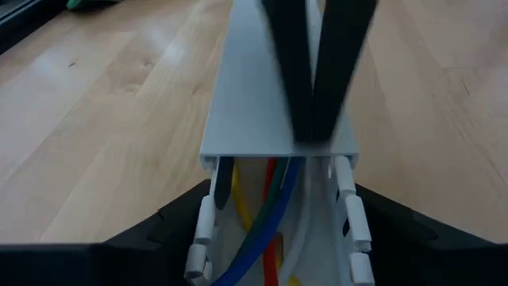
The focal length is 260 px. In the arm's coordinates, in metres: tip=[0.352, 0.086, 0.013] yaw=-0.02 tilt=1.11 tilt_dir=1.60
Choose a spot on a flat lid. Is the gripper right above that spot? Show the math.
Flat lid: at (254, 103)
Spot straight below the gripper: (279, 190)
Offset right in the picture ≈ -0.008 m
Offset up in the picture ≈ 0.019 m
Picture right, in the arm's axes = (cos(yaw), sin(yaw)) = (cos(-0.02), sin(-0.02)) = (1.000, -0.020)
Picture up, in the arm's axes = (-sin(yaw), cos(yaw)) = (0.020, 1.000)
Move = offset right × picture right + offset up × picture up = -0.008 × (1.000, -0.020) + 0.019 × (0.020, 1.000) = (-0.008, 0.019) m
New position = tip + move = (0.352, 0.086) + (-0.008, 0.019) = (0.344, 0.105) m
Distance to move = √((-0.008)² + 0.019²) = 0.021 m
Lined up (within 0.02 m)? 0.021 ≥ 0.02, so no
